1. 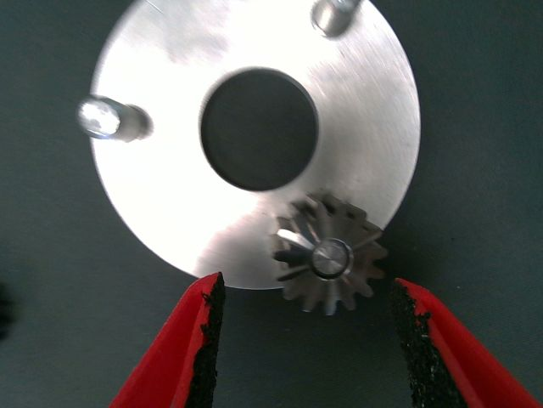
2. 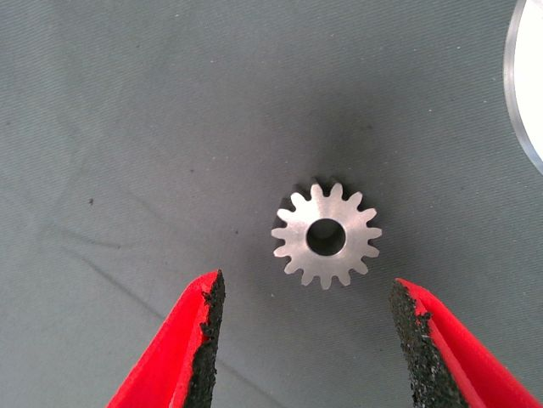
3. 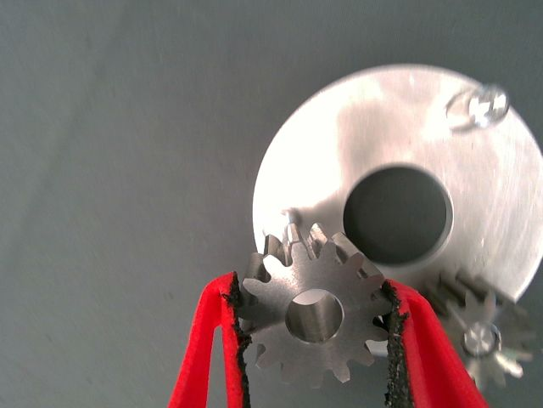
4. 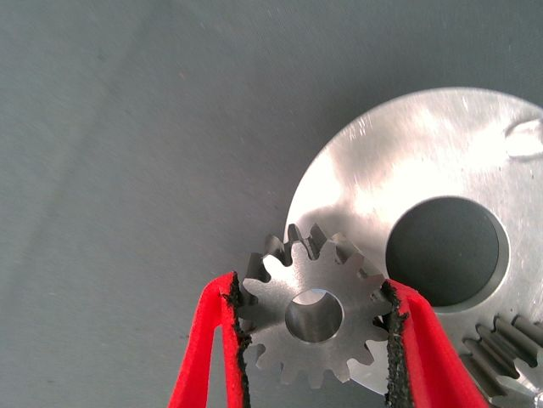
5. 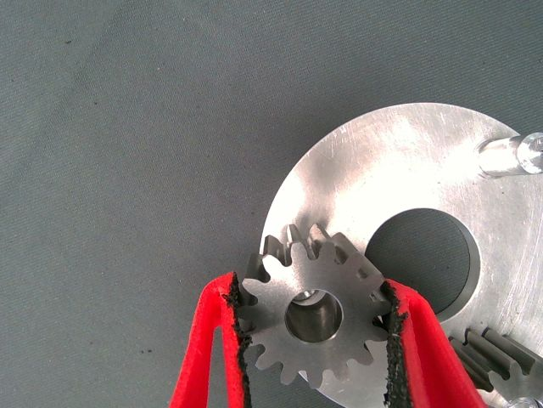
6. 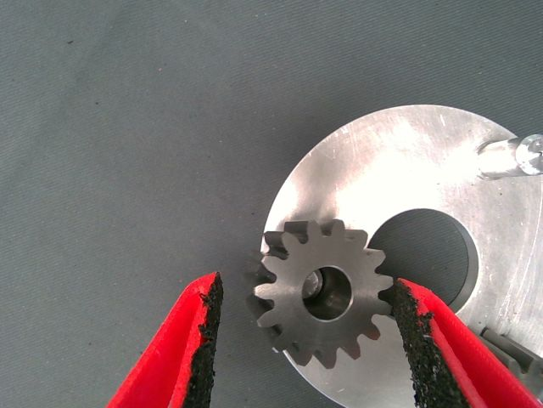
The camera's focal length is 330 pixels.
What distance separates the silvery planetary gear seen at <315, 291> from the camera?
100 mm
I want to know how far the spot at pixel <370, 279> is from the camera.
91 mm
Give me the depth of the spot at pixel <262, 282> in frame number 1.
143 mm
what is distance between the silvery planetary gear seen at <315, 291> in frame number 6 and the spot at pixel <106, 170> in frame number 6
101 mm
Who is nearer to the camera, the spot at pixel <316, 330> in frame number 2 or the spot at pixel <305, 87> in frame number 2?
the spot at pixel <305, 87> in frame number 2
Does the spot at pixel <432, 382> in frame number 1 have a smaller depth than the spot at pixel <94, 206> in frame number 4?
yes
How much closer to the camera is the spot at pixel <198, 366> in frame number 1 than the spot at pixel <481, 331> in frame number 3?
64 mm
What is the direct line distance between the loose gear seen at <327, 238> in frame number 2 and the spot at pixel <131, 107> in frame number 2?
104 mm
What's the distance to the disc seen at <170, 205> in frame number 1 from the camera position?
137 mm
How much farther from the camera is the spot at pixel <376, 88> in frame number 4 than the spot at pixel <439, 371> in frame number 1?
72 mm
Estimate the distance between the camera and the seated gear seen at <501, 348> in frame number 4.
124 mm
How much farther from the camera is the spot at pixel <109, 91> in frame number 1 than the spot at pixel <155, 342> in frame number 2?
61 mm
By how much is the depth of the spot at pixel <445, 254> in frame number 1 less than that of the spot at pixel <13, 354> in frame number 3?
37 mm
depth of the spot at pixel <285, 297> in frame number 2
158 mm
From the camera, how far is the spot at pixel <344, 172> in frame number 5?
132 mm
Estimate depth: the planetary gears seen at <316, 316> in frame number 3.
92 mm
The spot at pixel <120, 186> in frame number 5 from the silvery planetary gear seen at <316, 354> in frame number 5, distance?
105 mm
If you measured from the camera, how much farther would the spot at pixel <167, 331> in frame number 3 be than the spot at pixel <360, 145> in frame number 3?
31 mm
